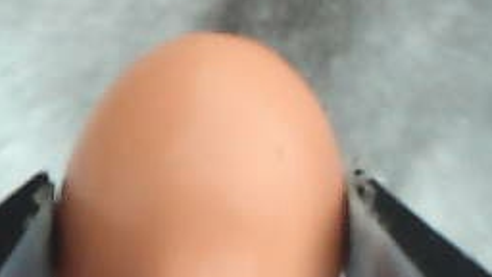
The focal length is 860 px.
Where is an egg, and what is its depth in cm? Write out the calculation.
Position in the image: (202, 195)
Opposite edges: (56, 234), (343, 234)
Size in the image = 343 − 56 = 287 px
True size ≈ 3.9 cm
Distance from the camera = focal length × true size / size in the image = 860 × 3.9 / 287 = 11.7 cm
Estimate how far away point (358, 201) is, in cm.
12.1
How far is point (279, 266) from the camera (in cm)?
10.8
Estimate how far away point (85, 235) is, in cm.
11.3
